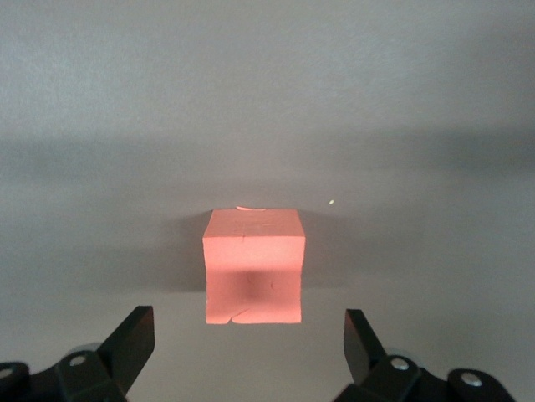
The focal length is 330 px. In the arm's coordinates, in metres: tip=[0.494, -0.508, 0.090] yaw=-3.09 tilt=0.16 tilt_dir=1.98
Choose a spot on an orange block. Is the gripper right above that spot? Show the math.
Orange block: pixel (252, 264)
Spot straight below the gripper: (250, 293)
Gap right in the picture ≈ 0.002 m
Gap up in the picture ≈ 0.020 m
Picture right, in the arm's axes = (cos(yaw), sin(yaw)) = (cos(-3.09), sin(-3.09)) = (-0.999, -0.052)
Picture up, in the arm's axes = (-sin(yaw), cos(yaw)) = (0.052, -0.999)
Move = gap right × picture right + gap up × picture up = 0.002 × (-0.999, -0.052) + 0.020 × (0.052, -0.999) = (-0.001, -0.020) m
New position = tip + move = (0.494, -0.508) + (-0.001, -0.020) = (0.493, -0.528) m
Length of the move = √((-0.001)² + (-0.020)²) = 0.02002 m
Lined up (within 0.02 m)? 0.02002 ≥ 0.02, so no
